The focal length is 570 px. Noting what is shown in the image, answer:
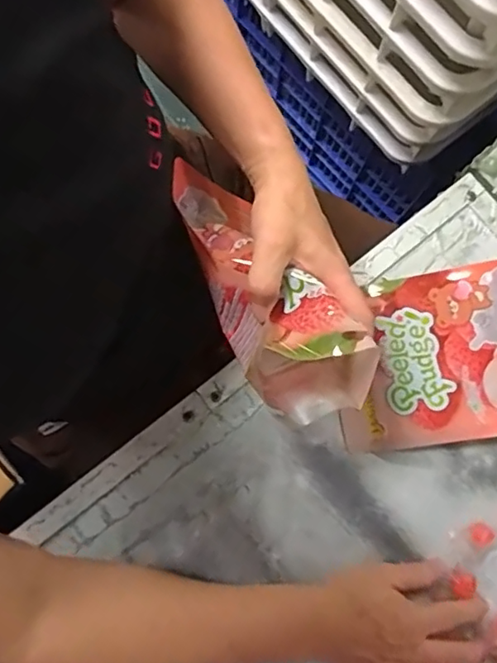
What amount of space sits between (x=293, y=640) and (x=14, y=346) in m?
0.380

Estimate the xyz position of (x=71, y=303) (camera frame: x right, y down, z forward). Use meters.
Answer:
(-0.190, -0.031, 0.614)

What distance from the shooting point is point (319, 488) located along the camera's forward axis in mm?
534

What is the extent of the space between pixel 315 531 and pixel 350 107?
0.551 metres

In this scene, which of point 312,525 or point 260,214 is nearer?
point 260,214

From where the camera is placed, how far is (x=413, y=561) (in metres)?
0.518

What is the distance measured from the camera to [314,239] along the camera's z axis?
15.51 inches

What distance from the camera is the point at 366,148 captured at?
96.3cm

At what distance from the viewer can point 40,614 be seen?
39.6 cm

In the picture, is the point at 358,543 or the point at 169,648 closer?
the point at 169,648

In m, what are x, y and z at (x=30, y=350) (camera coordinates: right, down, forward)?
(-0.226, 0.018, 0.595)

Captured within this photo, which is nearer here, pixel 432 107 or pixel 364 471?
pixel 364 471

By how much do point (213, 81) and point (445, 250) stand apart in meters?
0.295

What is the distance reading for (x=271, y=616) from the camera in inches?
18.27

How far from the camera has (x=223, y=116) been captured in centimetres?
41.7

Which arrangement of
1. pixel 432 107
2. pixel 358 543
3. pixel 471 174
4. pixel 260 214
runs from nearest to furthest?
pixel 260 214
pixel 358 543
pixel 471 174
pixel 432 107

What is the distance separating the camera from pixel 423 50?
22.69 inches

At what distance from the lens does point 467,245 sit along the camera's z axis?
56.8 centimetres

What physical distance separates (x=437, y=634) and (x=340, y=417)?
0.640ft

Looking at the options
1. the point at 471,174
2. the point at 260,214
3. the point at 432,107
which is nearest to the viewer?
the point at 260,214

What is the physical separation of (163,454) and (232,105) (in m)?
0.317

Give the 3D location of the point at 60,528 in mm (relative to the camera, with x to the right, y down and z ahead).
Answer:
(-169, 177, 528)

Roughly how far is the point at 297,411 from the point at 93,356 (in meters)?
0.298
